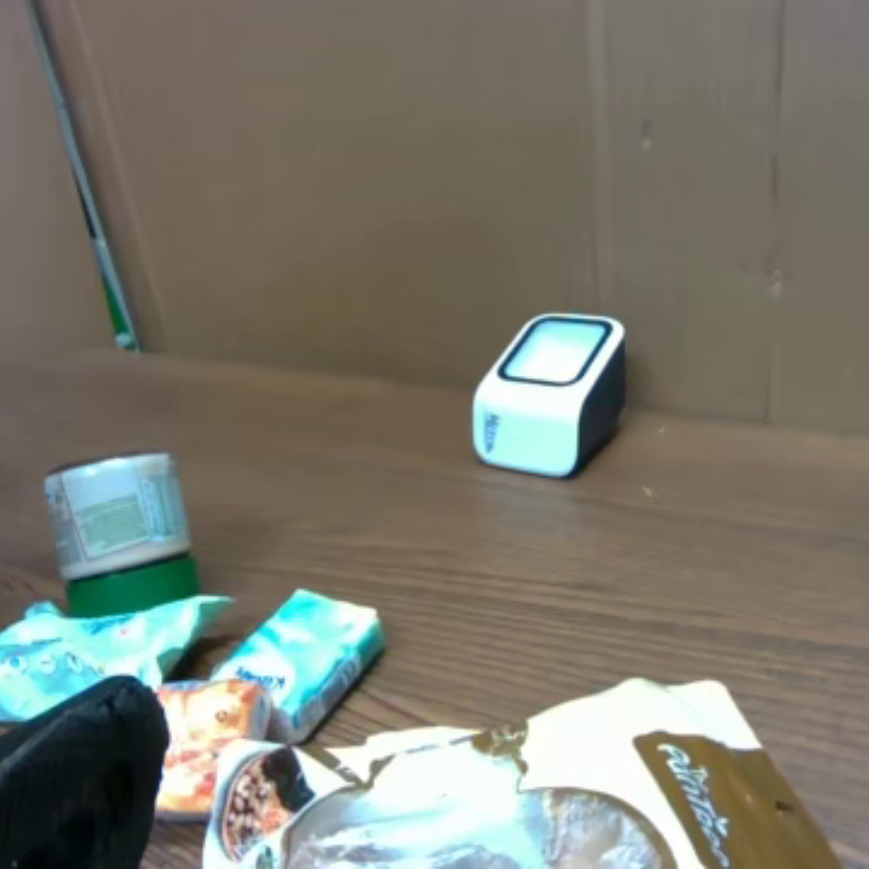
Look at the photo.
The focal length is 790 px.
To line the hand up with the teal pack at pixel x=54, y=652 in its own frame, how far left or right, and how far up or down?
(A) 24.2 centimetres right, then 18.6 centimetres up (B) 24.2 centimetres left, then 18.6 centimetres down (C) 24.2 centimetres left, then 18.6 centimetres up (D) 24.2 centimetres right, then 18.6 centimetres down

B

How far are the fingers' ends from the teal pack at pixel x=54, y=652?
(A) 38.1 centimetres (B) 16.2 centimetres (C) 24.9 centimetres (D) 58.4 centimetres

A

